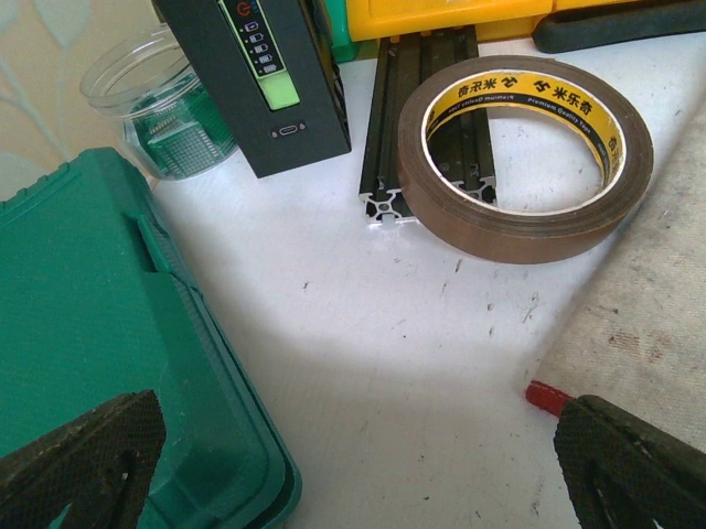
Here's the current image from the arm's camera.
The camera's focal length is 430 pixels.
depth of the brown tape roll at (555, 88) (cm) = 18.7
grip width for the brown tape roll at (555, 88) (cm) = 9.6
